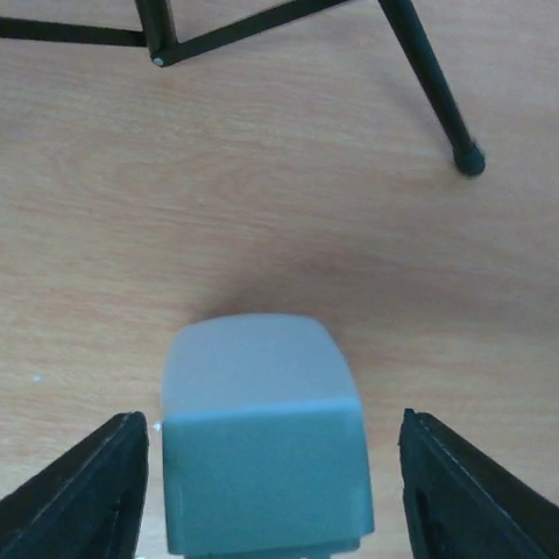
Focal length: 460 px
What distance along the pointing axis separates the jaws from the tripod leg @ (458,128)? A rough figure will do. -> I'd say 22 cm.
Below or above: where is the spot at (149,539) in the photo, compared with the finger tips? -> The spot at (149,539) appears below the finger tips in the photo.
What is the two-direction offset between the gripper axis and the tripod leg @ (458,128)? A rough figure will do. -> In the gripper's own frame, pointing the fingers straight at the tripod leg @ (458,128) calls for a shift of 11 cm to the right and 3 cm up.
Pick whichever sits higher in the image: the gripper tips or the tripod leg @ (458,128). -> The tripod leg @ (458,128) is higher in the image.
